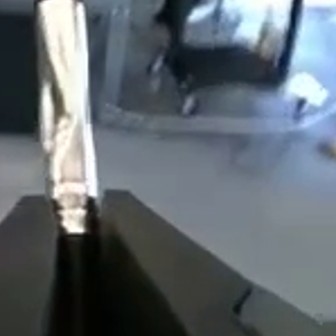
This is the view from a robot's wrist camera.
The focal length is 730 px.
distance camera to pixel <131, 46>:
11.2 ft.
pixel <163, 27> z distance from camera:
11.3 ft.
range to pixel <134, 215>:
0.3 ft.
estimated depth of pixel <269, 229>:
7.8 ft.
depth diff pixel <260, 127> - pixel <75, 176>:
9.8 ft.
pixel <68, 165> depth (from camera):
0.3 ft.
